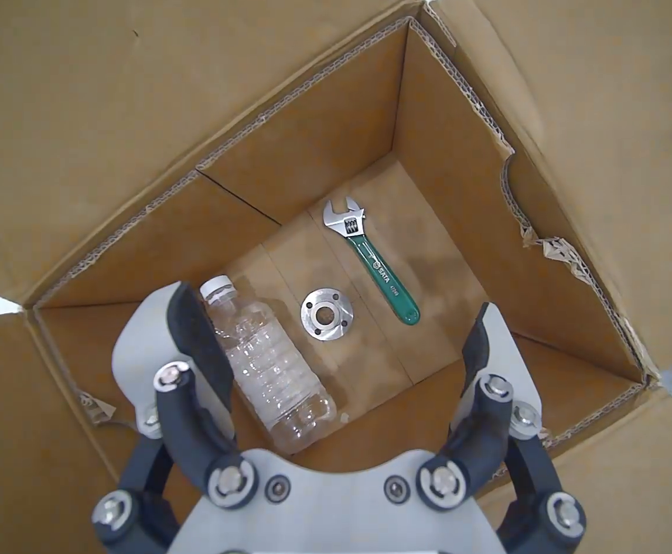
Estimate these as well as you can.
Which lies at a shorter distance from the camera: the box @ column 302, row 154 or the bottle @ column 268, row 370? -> box
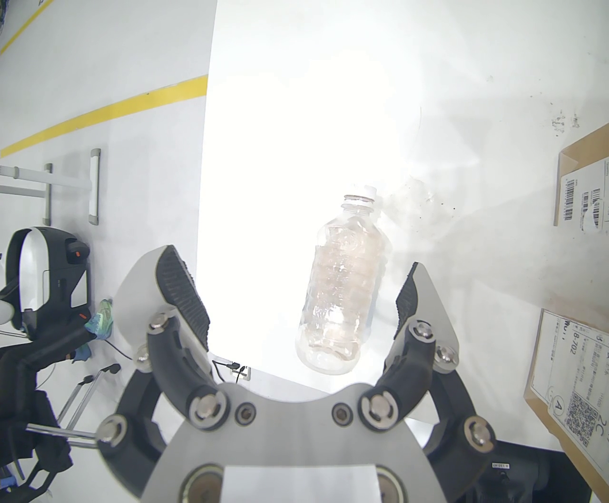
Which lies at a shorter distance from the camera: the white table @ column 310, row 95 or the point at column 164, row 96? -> white table @ column 310, row 95
